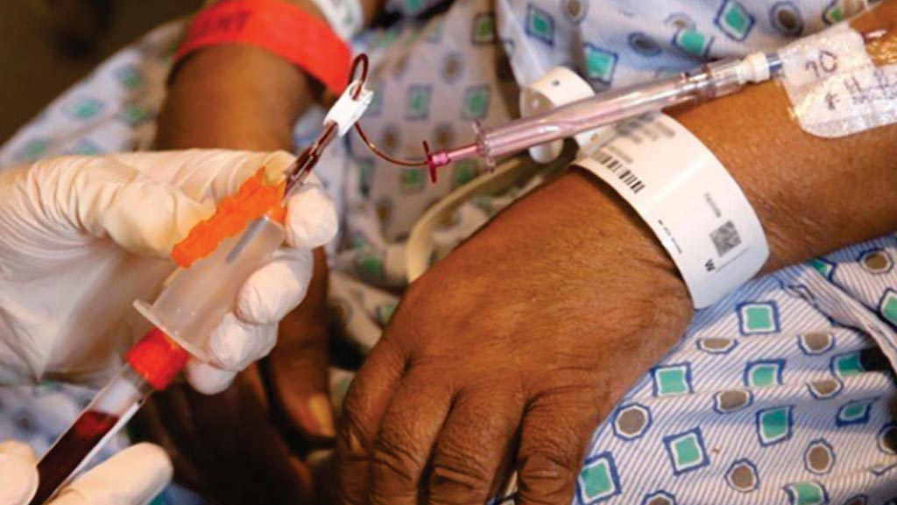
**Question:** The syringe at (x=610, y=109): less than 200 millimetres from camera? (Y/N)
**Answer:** N

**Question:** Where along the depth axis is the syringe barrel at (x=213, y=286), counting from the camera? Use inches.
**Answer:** roughly 18.7 inches

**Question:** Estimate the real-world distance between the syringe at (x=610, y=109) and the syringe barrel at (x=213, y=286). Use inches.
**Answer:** roughly 5.6 inches

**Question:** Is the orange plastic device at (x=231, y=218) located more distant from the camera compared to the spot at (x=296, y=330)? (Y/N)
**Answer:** N

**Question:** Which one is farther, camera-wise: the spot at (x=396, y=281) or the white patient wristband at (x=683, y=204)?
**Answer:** the spot at (x=396, y=281)

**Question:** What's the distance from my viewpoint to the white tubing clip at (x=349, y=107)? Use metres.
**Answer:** roughly 0.452 metres

